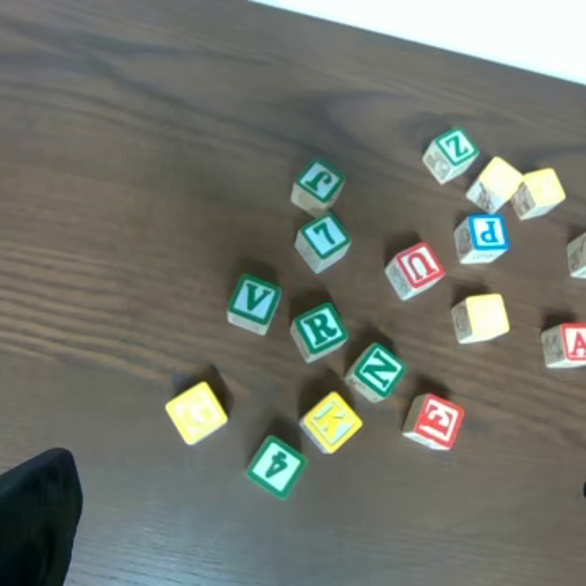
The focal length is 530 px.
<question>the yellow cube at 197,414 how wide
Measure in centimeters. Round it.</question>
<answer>Maybe 3 cm.</answer>
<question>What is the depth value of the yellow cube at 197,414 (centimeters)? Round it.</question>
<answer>The depth is 34 cm.</answer>
